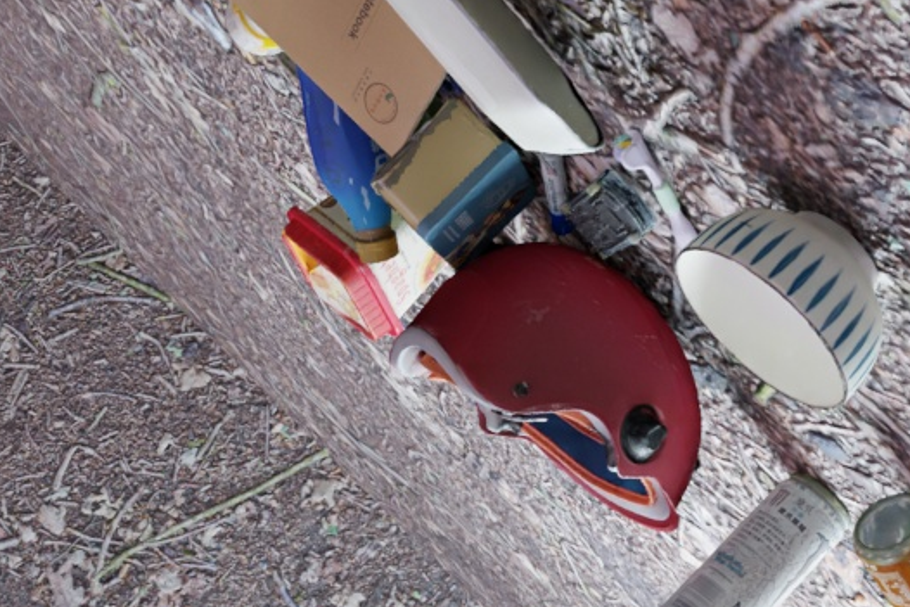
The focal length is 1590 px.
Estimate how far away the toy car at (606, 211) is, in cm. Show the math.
Edges: (577, 236), (640, 185)
Physical size ≈ 5.2 cm
Apparent size = √((640 − 577)² + (236 − 185)²) = 81 px
Depth = focal length × physical size ÷ apparent size = 1590 × 5.2 ÷ 81 = 102.1 cm
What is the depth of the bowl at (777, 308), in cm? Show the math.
Edges: (675, 273), (876, 273)
Physical size ≈ 10.8 cm
Apparent size = 876 − 675 = 201 px
Depth = focal length × physical size ÷ apparent size = 1590 × 10.8 ÷ 201 = 85.4 cm
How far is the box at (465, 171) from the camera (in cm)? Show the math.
Edges: (409, 138), (503, 227)
Physical size ≈ 8.9 cm
Apparent size = √((503 − 409)² + (227 − 138)²) = 129 px
Depth = focal length × physical size ÷ apparent size = 1590 × 8.9 ÷ 129 = 109.7 cm
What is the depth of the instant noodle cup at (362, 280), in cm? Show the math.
Edges: (295, 207), (417, 310)
Physical size ≈ 13.5 cm
Apparent size = √((417 − 295)² + (310 − 207)²) = 160 px
Depth = focal length × physical size ÷ apparent size = 1590 × 13.5 ÷ 160 = 134.2 cm
